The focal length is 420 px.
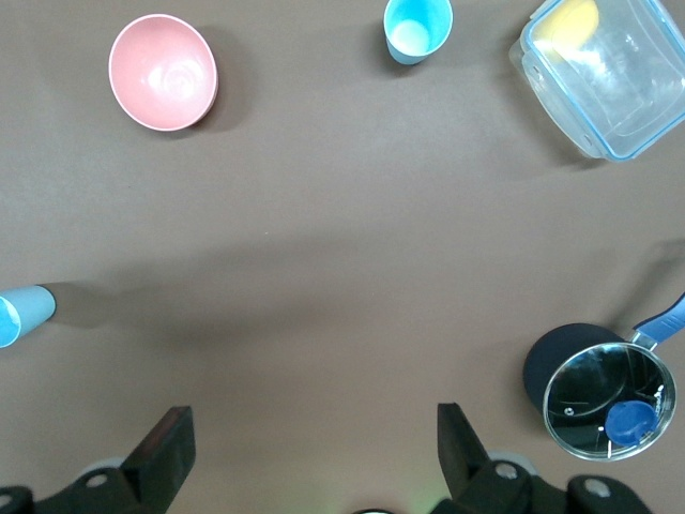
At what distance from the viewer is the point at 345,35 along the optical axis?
543 mm

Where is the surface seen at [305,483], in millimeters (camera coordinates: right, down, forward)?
(-66, 376, 689)

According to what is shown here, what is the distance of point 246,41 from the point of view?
54.8 cm

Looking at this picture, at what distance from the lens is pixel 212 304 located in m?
0.627

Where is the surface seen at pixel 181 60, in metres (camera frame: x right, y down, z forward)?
(-0.218, -0.264, 0.548)

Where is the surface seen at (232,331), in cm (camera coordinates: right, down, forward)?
(-17.3, 11.2, 63.5)

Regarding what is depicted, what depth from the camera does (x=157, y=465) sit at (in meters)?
0.119

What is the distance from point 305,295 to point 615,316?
0.462m

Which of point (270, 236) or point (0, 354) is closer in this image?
point (270, 236)

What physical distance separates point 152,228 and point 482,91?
503 millimetres

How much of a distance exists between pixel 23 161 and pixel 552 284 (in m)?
0.789

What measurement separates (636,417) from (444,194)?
0.370 meters

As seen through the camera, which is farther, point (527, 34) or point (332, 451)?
point (332, 451)

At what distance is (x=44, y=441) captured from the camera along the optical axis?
68.9cm

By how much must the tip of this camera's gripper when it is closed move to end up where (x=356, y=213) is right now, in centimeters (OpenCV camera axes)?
(2.7, -12.4, 42.7)

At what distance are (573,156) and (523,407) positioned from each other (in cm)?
38.4

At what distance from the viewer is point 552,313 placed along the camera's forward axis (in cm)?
61.2

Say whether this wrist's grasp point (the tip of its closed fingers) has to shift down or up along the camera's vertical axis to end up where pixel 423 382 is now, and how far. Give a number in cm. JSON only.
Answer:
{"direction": "down", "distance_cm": 13.3}

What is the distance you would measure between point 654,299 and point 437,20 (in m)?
0.499

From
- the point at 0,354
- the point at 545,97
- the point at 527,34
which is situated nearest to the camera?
the point at 527,34

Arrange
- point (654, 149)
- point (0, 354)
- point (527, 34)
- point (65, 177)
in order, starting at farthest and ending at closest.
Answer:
point (0, 354), point (65, 177), point (654, 149), point (527, 34)

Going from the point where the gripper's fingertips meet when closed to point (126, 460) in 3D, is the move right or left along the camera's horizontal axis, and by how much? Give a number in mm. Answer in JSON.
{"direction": "left", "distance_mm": 51}

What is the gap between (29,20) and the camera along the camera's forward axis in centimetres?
55.3

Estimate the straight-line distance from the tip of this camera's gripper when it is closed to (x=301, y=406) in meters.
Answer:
0.528

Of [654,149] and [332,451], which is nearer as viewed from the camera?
[654,149]

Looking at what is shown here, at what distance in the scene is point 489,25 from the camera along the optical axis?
53.4 centimetres

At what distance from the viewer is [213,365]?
64.9 cm
